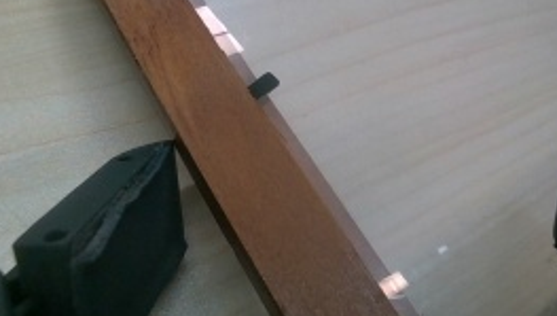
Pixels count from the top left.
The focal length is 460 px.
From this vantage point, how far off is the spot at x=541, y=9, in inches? Depth: 7.6 inches.
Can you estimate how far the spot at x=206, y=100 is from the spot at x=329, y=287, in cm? Somewhere around 4.1 centimetres.
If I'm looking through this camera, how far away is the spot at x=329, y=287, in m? Close to 0.076 metres.
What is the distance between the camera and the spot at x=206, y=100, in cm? Close to 8.9 centimetres.
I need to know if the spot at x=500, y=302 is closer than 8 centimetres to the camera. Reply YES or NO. NO
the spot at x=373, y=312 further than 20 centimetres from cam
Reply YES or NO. NO
